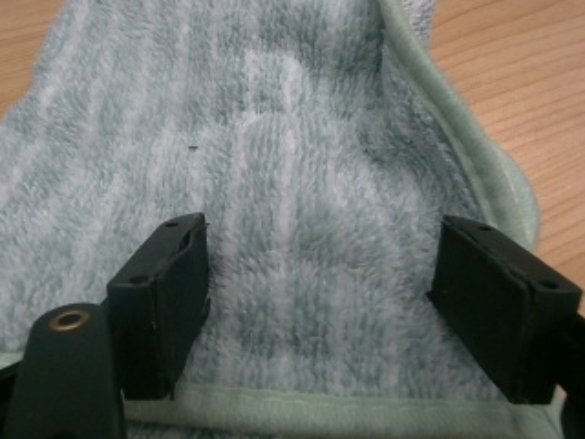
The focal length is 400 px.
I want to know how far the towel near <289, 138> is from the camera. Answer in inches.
4
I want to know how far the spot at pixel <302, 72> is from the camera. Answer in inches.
5
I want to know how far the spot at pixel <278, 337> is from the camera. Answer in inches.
3
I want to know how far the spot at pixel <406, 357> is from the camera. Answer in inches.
3
